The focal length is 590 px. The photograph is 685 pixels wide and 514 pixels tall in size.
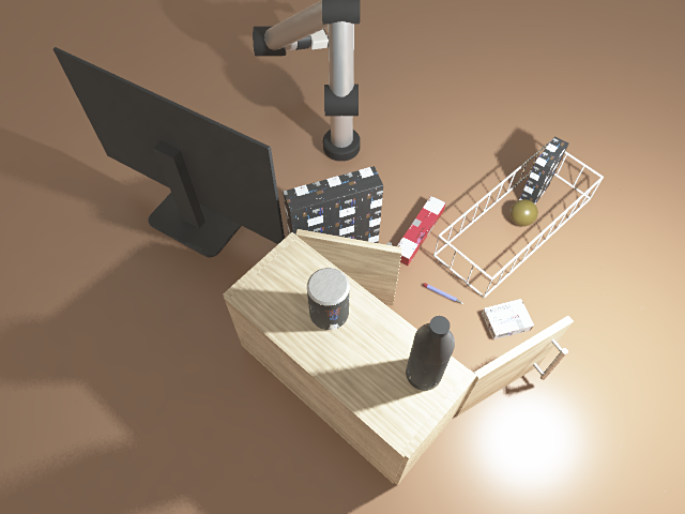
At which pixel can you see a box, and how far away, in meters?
(421, 229), 1.452 meters

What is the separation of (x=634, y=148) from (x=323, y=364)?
1.111 meters

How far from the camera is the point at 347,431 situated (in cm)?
115.3

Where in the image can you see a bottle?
[430,353]

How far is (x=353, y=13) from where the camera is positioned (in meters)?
1.304

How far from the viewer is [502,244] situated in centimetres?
147.2

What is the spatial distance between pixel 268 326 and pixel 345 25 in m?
0.702

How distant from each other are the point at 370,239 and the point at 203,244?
1.366 feet

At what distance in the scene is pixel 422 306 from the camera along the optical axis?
1.384 m

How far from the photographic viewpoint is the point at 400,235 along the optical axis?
58.54 inches

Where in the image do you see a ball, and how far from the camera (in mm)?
[523,212], 1448 mm

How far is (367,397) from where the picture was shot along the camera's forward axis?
103.3cm

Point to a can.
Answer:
[329,298]

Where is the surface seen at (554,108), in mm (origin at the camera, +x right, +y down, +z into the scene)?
(604, -422, 1708)

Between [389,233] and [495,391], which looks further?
[389,233]

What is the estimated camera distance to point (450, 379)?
3.446ft

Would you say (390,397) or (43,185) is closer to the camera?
(390,397)

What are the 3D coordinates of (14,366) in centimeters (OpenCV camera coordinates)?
(-73.3, 24.5, 130.6)

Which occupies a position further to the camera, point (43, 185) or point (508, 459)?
point (43, 185)

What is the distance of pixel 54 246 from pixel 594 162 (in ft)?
4.662

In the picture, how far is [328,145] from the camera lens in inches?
62.77
